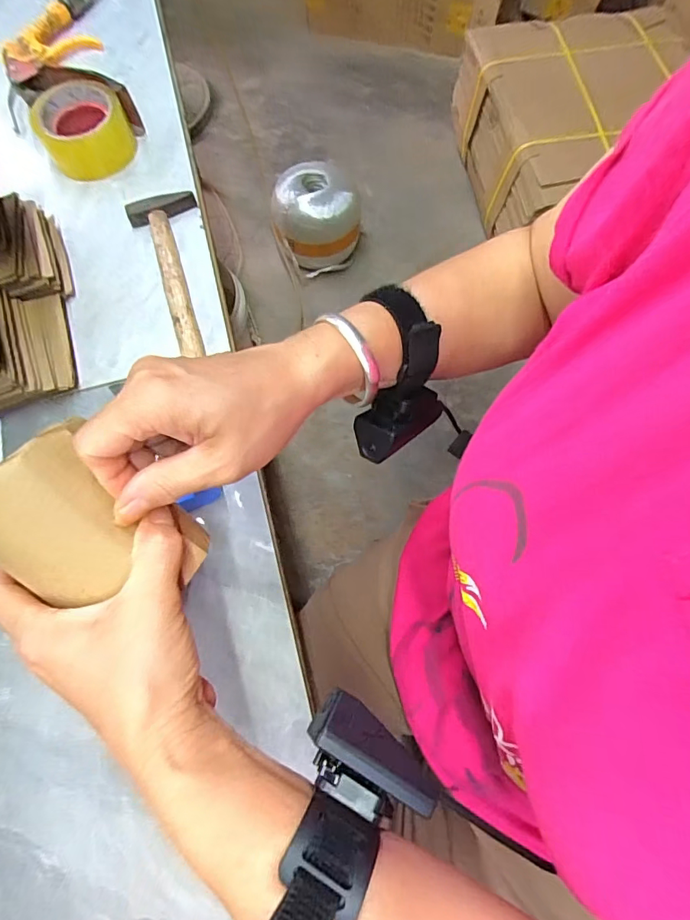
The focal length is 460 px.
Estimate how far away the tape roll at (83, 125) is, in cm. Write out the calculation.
Edge pixels: (60, 83), (107, 178)
True size ≈ 12.3 cm
Apparent size = √((107 - 60)² + (178 - 83)²) = 106 px
Depth = focal length × true size / apparent size = 460 × 12.3 / 106 = 53.4 cm
